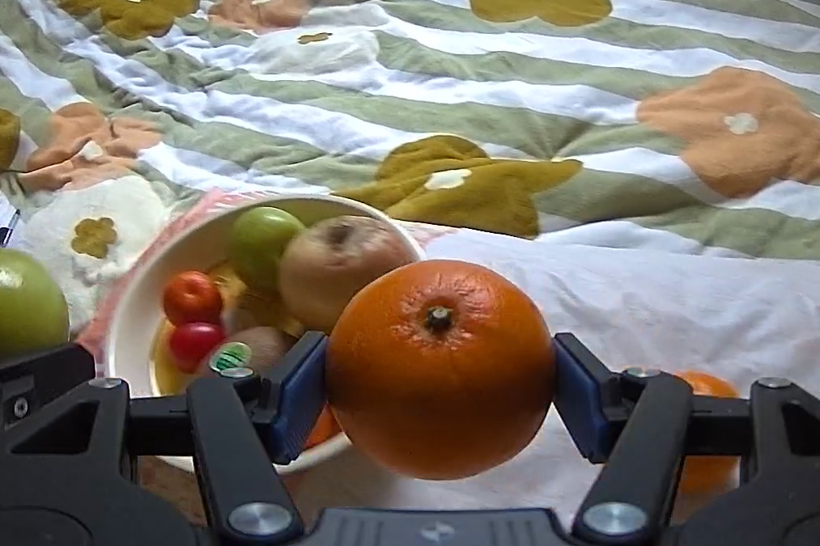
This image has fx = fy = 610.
The physical width of the small orange located at 443,352 comes out to 0.047 m.
The z-distance from the camera to the small orange located at 443,352 is 0.115 m.
The nearer to the camera, of the flowered quilt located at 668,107 and the bowl, is the bowl.
